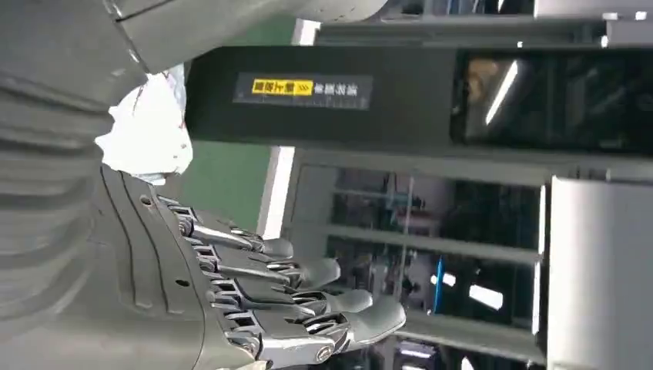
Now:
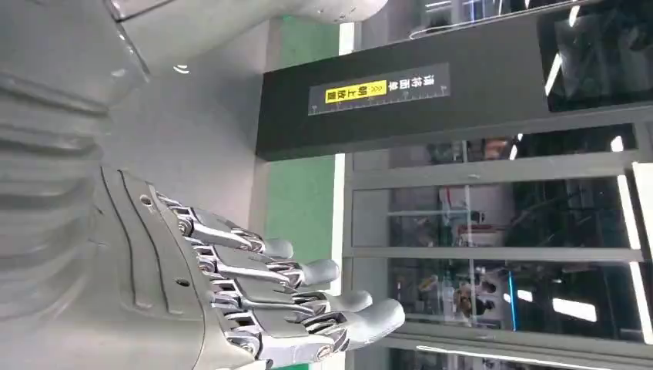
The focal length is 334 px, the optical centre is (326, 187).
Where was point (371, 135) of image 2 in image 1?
[290, 134]
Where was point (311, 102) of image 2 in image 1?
[238, 88]
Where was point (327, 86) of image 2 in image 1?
[256, 75]
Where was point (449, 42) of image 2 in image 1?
[379, 56]
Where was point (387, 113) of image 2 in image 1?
[309, 115]
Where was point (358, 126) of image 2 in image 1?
[280, 123]
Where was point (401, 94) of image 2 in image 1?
[324, 98]
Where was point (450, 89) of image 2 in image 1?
[369, 104]
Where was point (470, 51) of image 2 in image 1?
[395, 69]
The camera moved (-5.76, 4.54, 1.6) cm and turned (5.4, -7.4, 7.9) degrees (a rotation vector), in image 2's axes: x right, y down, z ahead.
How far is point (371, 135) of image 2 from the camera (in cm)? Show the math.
Same point in image 1: (290, 134)
Lens distortion: small
With the camera's turn undone = (290, 134) rotated by (-5.4, 7.4, -7.9) degrees = (329, 168)
Parallax in x = 329 - 371 = -42 px
Pixels from centre = 329 - 326 = 3 px
Depth = (focal length × move right - pixels from centre × move ahead) / parallax = (334 × (-5.76) - 3 × 1.6) / (-42) = (-1923.84 - 4.8) / (-42) = -1928.64 / (-42) = 45.9 cm
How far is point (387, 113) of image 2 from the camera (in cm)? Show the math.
Same point in image 1: (309, 115)
Lens distortion: small
With the camera's turn undone = (309, 115) rotated by (-5.4, 7.4, -7.9) degrees = (345, 147)
Parallax in x = 345 - 387 = -42 px
Pixels from centre = 345 - 326 = 19 px
Depth = (focal length × move right - pixels from centre × move ahead) / parallax = (334 × (-5.76) - 19 × 1.6) / (-42) = (-1923.84 - 30.4) / (-42) = -1954.24 / (-42) = 46.5 cm
